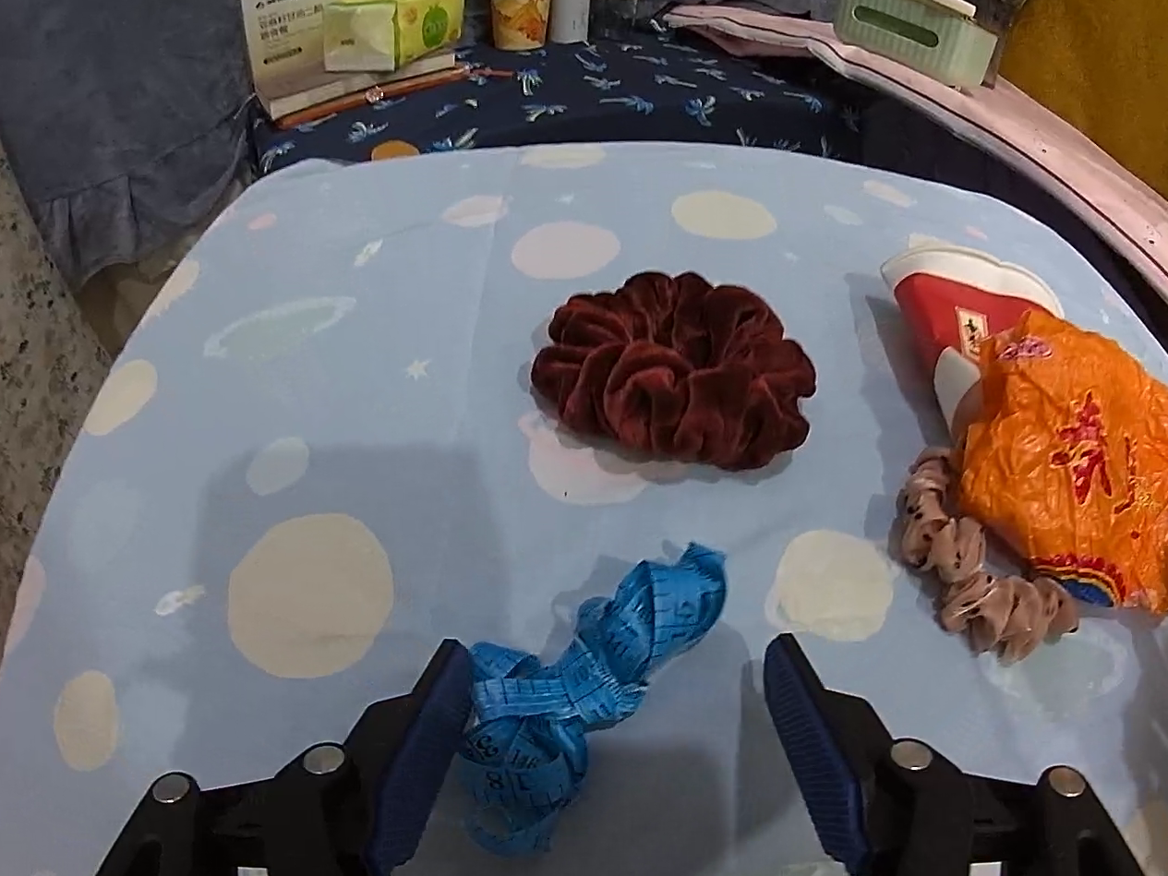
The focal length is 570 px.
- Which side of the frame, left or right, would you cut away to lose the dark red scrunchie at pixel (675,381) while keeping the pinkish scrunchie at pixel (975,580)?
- left
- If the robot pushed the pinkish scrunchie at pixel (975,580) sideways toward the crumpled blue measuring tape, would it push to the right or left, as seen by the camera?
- left
